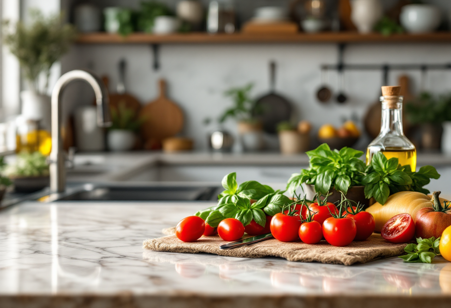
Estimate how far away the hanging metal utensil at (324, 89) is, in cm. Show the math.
Edge pixels: (326, 70), (320, 102)
Actual span ≈ 23.2 cm
Span in the image = sqrt((326 - 320)^2 + (102 - 70)^2) = 33 px
Focal length ≈ 500 px
Distance = focal length * actual span / span in the image = 500 * 23.2 / 33 = 351.5 cm
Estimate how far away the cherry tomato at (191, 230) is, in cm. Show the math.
Edge pixels: (175, 228), (205, 228)
Actual span ≈ 5.1 cm
Span in the image = 205 - 175 = 30 px
Distance = focal length * actual span / span in the image = 500 * 5.1 / 30 = 85.0 cm
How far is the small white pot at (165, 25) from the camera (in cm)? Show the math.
Edge pixels: (153, 25), (180, 25)
Actual span ≈ 18.0 cm
Span in the image = 180 - 153 = 27 px
Distance = focal length * actual span / span in the image = 500 * 18.0 / 27 = 333.3 cm
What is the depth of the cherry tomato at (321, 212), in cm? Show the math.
Edge pixels: (310, 212), (338, 212)
Actual span ≈ 4.8 cm
Span in the image = 338 - 310 = 28 px
Distance = focal length * actual span / span in the image = 500 * 4.8 / 28 = 85.7 cm
